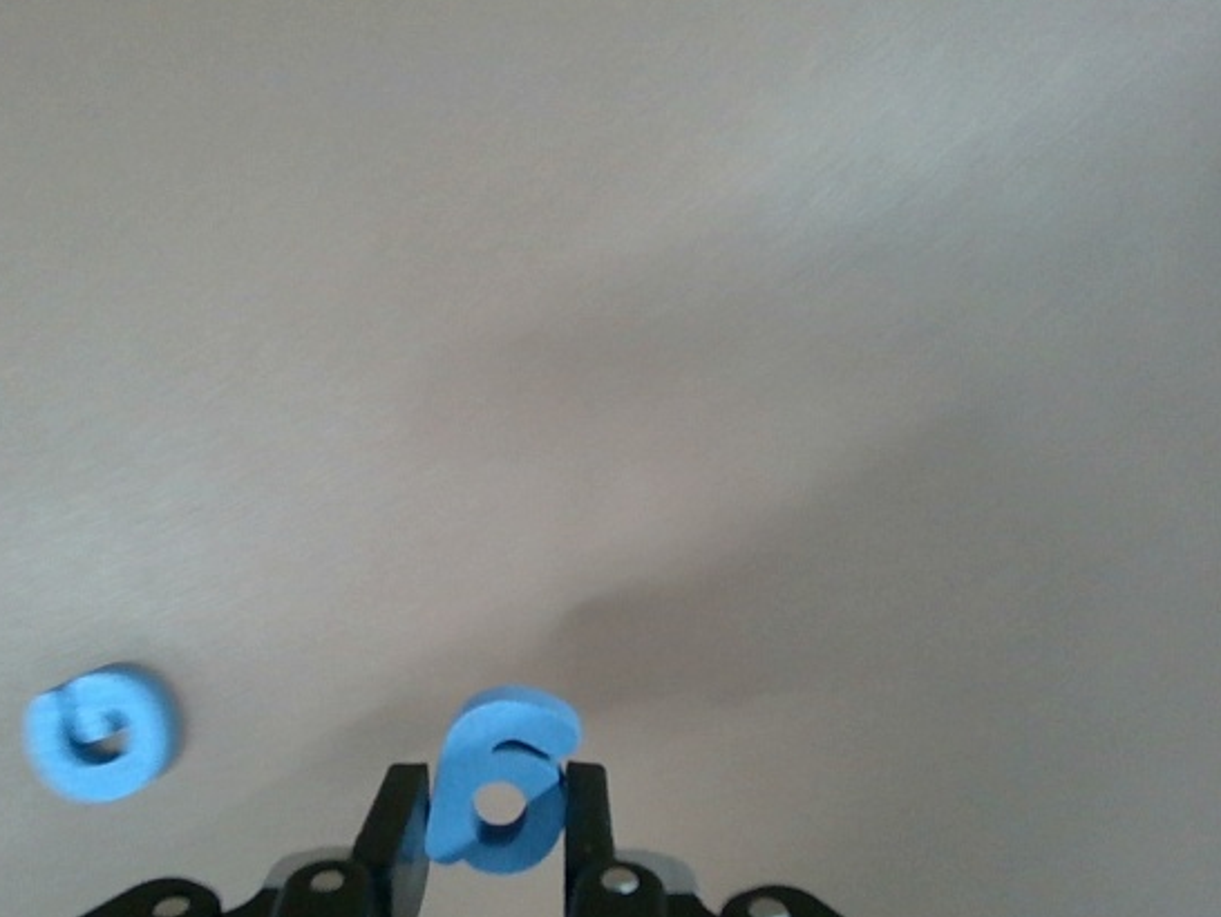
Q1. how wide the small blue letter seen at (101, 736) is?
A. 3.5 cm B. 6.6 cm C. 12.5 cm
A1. A

